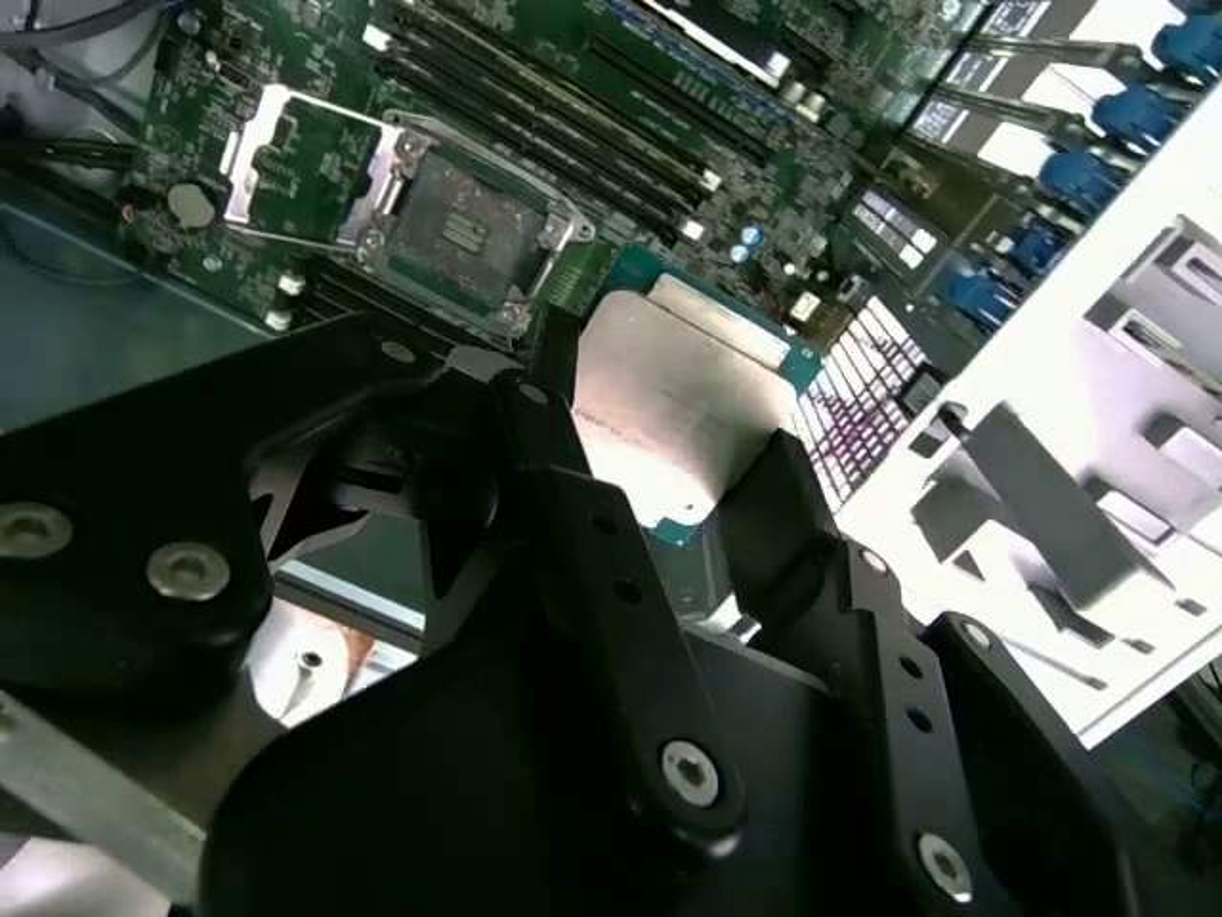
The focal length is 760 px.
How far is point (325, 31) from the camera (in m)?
0.309
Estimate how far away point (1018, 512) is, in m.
0.354
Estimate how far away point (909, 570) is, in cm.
46.5
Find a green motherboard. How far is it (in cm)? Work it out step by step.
Position in the image: (451, 161)
Edge pixels: (130, 175), (852, 175)
Apparent size = 852 - 130 = 722 px
Physical size ≈ 32.5 cm
Distance = focal length * physical size / apparent size = 760 * 32.5 / 722 = 34.2 cm
